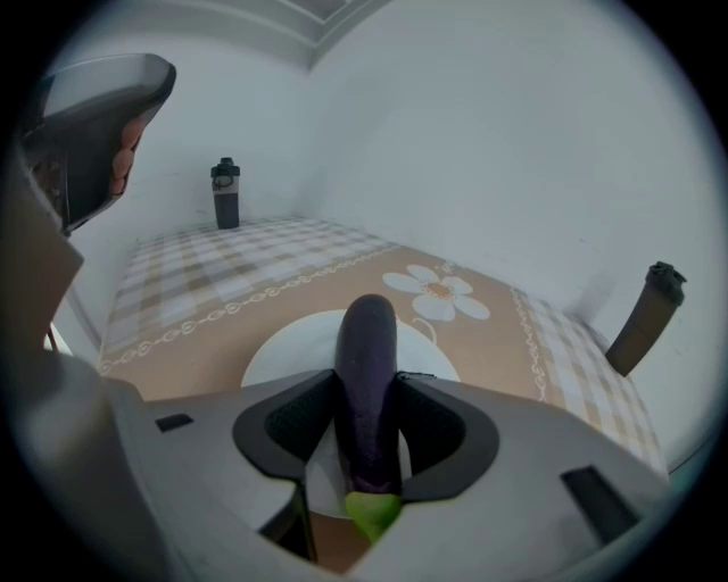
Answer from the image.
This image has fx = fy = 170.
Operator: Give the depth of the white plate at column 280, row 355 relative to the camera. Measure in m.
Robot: ~0.126 m
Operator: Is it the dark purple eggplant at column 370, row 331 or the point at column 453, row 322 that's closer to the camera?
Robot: The dark purple eggplant at column 370, row 331
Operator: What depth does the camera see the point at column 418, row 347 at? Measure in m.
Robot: ~0.153 m
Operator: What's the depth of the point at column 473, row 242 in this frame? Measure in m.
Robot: ~0.398 m
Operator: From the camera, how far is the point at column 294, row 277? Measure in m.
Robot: ~0.251 m
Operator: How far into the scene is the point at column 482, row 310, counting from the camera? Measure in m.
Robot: ~0.250 m
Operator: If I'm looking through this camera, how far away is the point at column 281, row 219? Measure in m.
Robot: ~0.590 m
